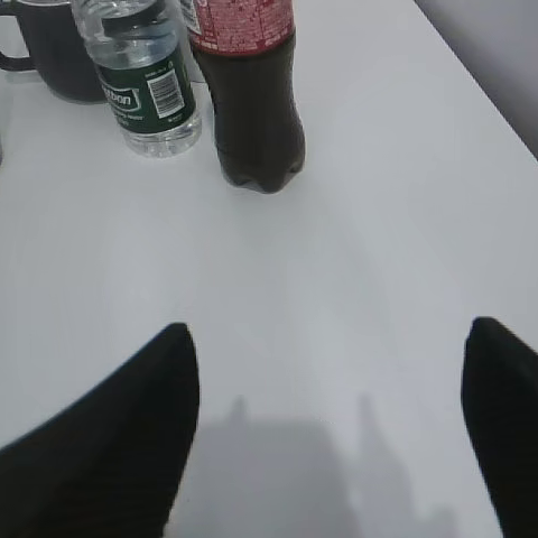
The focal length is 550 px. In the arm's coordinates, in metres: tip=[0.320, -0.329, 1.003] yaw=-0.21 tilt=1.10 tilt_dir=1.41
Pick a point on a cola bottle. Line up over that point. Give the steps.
Cola bottle: pixel (248, 89)
Going straight down, the gripper lands at: (358, 527)
Gap right in the image ~ -0.050 m
Gap up in the image ~ 0.204 m
Image right, in the arm's axes = (cos(yaw), sin(yaw)) = (cos(-0.21), sin(-0.21)) = (0.978, -0.208)
Image up, in the arm's axes = (-sin(yaw), cos(yaw)) = (0.208, 0.978)
Move = gap right * image right + gap up * image up = -0.050 * (0.978, -0.208) + 0.204 * (0.208, 0.978) = (-0.006, 0.210) m
Target = tip + move = (0.320, -0.329) + (-0.006, 0.210) = (0.314, -0.119) m
Distance to move = sqrt((-0.006)**2 + 0.210**2) = 0.210 m
Lined up before moving (within 0.02 m)? 0.210 >= 0.02, so no
